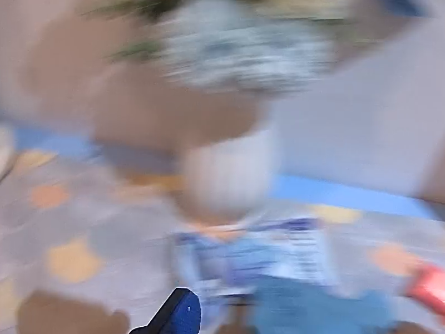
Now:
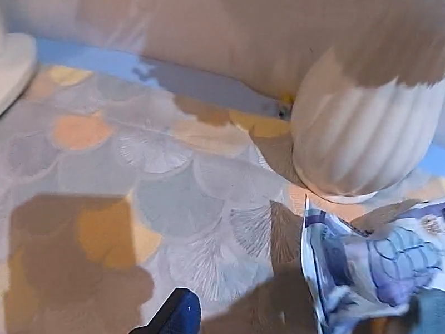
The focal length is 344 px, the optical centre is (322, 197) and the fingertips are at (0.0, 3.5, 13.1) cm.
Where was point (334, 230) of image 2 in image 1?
[202, 246]
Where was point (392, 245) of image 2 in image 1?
[235, 250]
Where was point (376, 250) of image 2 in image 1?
[226, 254]
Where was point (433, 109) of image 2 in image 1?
[261, 153]
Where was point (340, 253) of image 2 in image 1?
[207, 260]
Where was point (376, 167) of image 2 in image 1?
[237, 200]
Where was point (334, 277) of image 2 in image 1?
[204, 276]
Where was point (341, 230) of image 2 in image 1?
[209, 245]
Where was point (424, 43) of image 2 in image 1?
[233, 110]
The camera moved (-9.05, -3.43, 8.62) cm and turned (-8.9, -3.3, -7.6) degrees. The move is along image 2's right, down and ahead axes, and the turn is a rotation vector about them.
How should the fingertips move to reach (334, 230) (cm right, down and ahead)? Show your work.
Same point in image 1: (202, 246)
Lens distortion: too large to triangulate
Depth ≈ 18.9 cm
Right of the camera = (x − centre x) × depth ÷ focal length = (334 − 322) × 18.9 ÷ 344 = 0.7 cm
Down from the camera = (y − centre y) × depth ÷ focal length = (230 − 197) × 18.9 ÷ 344 = 1.8 cm
Offset = (right, down, depth) − fingertips = (0.7, 1.8, 18.9) − (0.0, 3.5, 13.1) = (0.7, -1.7, 5.8) cm
Between the fingers? no
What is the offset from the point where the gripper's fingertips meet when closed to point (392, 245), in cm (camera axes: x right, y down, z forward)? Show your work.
Same point in image 1: (235, 250)
Lens distortion: small
Corrected for the turn = (235, 250) rotated by (8.9, 3.3, 7.6) degrees = (254, 186)
Parallax in x = 254 − 392 = -138 px
Pixels from centre = 254 − 322 = -68 px
Depth = (focal length × move right − pixels from centre × move ahead) ÷ parallax = (344 × (-9.05) − (-68) × 8.62) ÷ (-138) = (-3113.2 − (-586.16)) ÷ (-138) = -2527.04 ÷ (-138) = 18.3 cm
Right of the camera = (x − centre x) × depth ÷ focal length = (392 − 322) × 18.3 ÷ 344 = 3.7 cm
Down from the camera = (y − centre y) × depth ÷ focal length = (245 − 197) × 18.3 ÷ 344 = 2.6 cm
Offset = (right, down, depth) − fingertips = (3.7, 2.6, 18.3) − (0.0, 3.5, 13.1) = (3.7, -0.9, 5.2) cm
Between the fingers? no
